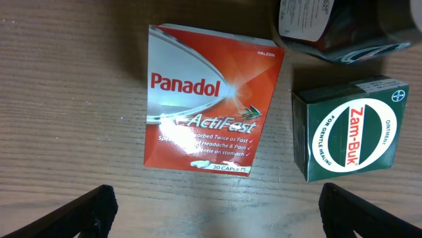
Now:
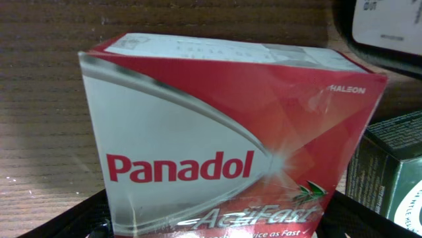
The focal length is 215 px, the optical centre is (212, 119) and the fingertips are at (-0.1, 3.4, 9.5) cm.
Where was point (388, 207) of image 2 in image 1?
[307, 140]
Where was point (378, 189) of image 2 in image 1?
[303, 129]
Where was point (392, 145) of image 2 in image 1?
[307, 98]
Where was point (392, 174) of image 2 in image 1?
[305, 114]
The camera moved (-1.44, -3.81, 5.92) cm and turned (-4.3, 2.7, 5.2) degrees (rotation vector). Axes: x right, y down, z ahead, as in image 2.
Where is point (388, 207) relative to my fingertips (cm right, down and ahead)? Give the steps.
Match in image 1: (307, 140)
Lens distortion: small
Without the rotation = (307, 140) rotated by (4.3, -2.7, -5.2) degrees = (296, 116)
Parallax in x = 296 - 388 = -92 px
Pixels from centre = 296 - 212 = 84 px
Depth = (focal length * move right - pixels from centre * move ahead) / parallax = (215 * (-1.44) - 84 * 5.92) / (-92) = (-309.6 - 497.28) / (-92) = -806.88 / (-92) = 8.8 cm
Right of the camera ≈ 7.3 cm
Down from the camera ≈ 3.7 cm
From the fingertips = (right, down, depth) - fingertips = (7.3, 3.7, 8.8) - (-0.1, 3.4, 9.5) = (7.4, 0.3, -0.7) cm
Between the fingers? no
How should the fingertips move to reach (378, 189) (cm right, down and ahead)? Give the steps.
Match in image 1: (303, 129)
Lens distortion: small
Without the rotation = (303, 129) rotated by (4.3, -2.7, -5.2) degrees = (291, 105)
Parallax in x = 291 - 378 = -87 px
Pixels from centre = 291 - 212 = 79 px
Depth = (focal length * move right - pixels from centre * move ahead) / parallax = (215 * (-1.44) - 79 * 5.92) / (-87) = (-309.6 - 467.68) / (-87) = -777.28 / (-87) = 8.9 cm
Right of the camera = (x - centre x) * depth / focal length = (378 - 212) * 8.9 / 215 = 6.9 cm
Down from the camera = (y - centre y) * depth / focal length = (189 - 119) * 8.9 / 215 = 2.9 cm
From the fingertips = (right, down, depth) - fingertips = (6.9, 2.9, 8.9) - (-0.1, 3.4, 9.5) = (7.0, -0.5, -0.6) cm
Between the fingers? no
